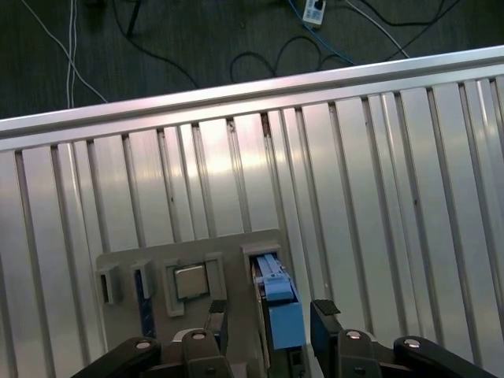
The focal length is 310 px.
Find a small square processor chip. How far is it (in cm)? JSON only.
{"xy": [190, 280], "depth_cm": 33.3}
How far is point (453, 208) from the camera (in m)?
0.369
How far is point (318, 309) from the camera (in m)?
0.141
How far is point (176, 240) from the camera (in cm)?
35.5
